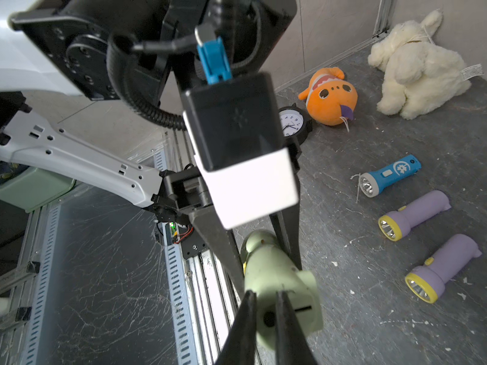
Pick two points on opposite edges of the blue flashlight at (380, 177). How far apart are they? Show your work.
Real span ≈ 12.2 cm
Edges: (361, 189), (415, 157)
Apparent span = √((415 - 361)² + (189 - 157)²) = 63 px
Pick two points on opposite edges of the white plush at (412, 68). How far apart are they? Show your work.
Real span ≈ 21.0 cm
Edges: (393, 28), (432, 110)
Apparent span = √((432 - 393)² + (110 - 28)²) = 91 px
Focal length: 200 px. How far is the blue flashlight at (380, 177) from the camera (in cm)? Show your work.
Depth = focal length × real span / apparent span = 200 × 12.2 / 63 = 38.7 cm
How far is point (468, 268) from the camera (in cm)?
34.5
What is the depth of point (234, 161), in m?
0.070
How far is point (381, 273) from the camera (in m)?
0.372
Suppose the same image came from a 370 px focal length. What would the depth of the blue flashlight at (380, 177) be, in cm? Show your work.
Depth = focal length × real span / apparent span = 370 × 12.2 / 63 = 71.7 cm
